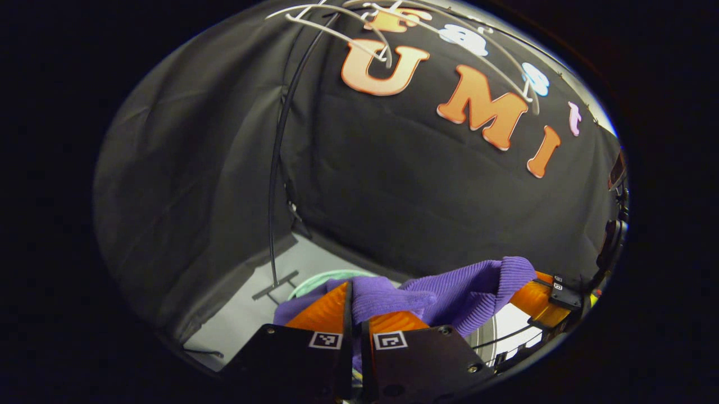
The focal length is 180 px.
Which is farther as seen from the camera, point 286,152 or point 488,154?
point 286,152

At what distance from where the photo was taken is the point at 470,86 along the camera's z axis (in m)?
0.44

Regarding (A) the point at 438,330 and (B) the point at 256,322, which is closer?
(A) the point at 438,330

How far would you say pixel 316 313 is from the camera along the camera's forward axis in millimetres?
87

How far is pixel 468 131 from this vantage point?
1.778 ft

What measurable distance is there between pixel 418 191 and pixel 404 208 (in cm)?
11.4

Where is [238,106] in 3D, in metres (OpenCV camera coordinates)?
(-0.453, -0.417, 0.460)

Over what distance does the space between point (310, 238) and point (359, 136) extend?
0.65 metres

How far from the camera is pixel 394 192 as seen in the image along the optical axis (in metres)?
0.77

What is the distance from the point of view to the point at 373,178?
0.77 m

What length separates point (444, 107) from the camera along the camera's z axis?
1.735 feet

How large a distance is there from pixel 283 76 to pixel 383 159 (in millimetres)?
658

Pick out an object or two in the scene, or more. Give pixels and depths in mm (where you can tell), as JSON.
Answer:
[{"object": "grey floor", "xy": [259, 315], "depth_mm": 555}, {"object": "purple knit garment", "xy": [450, 294]}]

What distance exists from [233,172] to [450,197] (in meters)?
0.90

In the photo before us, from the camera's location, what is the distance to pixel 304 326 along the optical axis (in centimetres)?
7.2

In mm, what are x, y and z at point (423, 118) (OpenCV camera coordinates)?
(247, -372, 583)

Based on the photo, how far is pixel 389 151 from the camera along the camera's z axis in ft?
2.27
